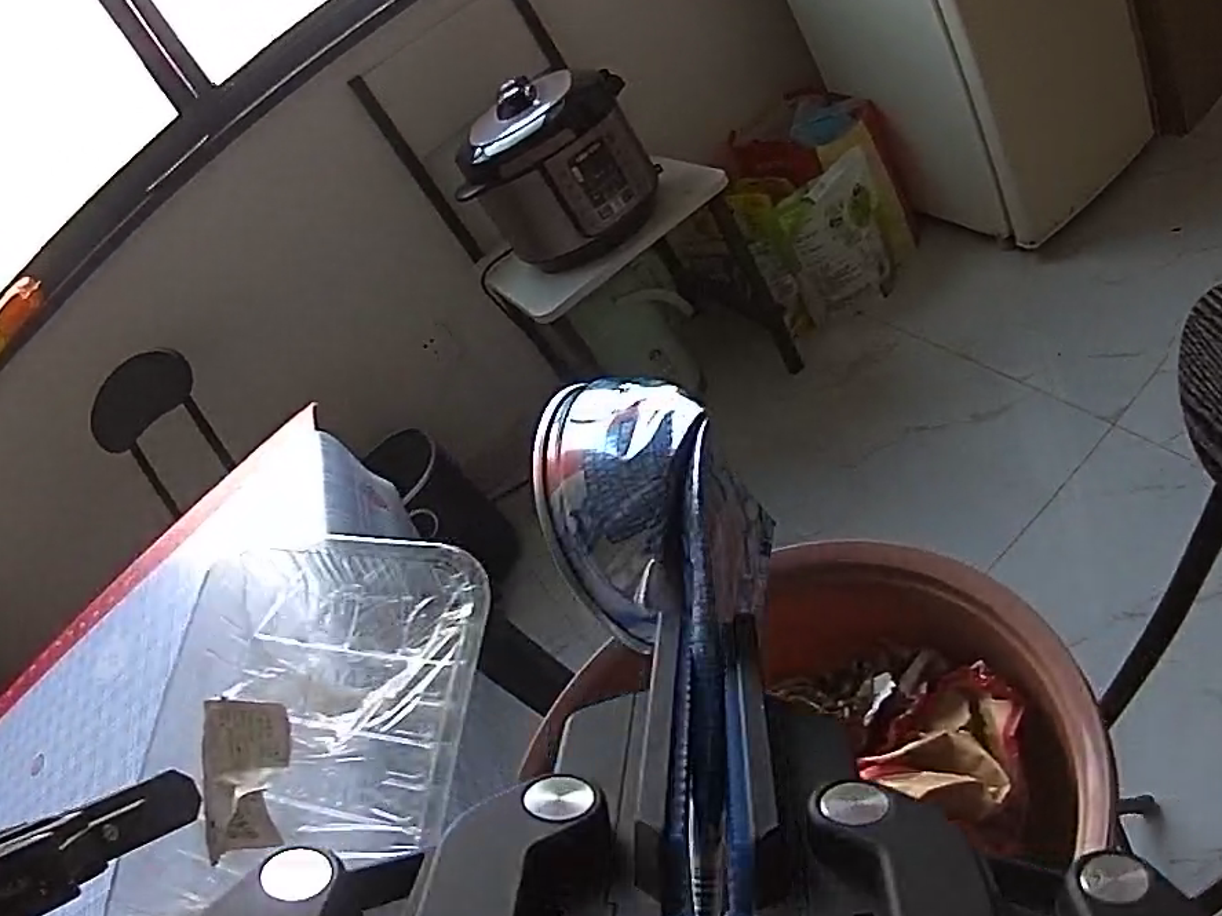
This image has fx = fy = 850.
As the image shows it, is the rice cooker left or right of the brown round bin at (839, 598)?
Left.
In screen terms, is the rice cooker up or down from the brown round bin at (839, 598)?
Up.
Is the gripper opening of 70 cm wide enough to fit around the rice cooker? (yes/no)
Yes.
